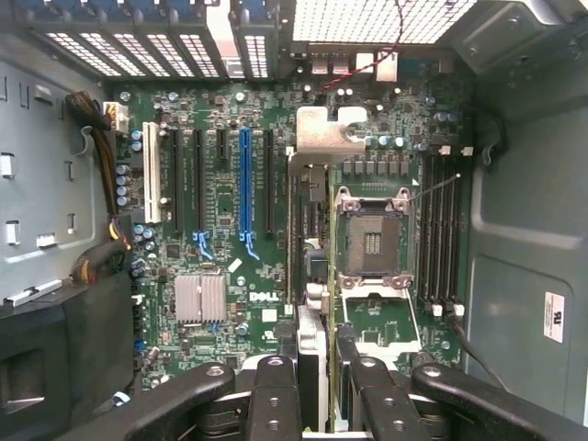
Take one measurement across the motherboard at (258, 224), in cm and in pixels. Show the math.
True size ≈ 30.4 cm
Edges: (134, 235), (467, 208)
Size in the image = √((467 - 134)² + (235 - 208)²) = 334 px
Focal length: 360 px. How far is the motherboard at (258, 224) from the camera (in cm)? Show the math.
Depth = focal length · true size / size in the image = 360 · 30.4 / 334 = 32.8 cm
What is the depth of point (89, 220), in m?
0.290
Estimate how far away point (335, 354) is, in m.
0.130
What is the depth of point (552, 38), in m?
0.207
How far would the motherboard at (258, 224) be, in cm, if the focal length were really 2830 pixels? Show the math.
Depth = focal length · true size / size in the image = 2830 · 30.4 / 334 = 257.6 cm
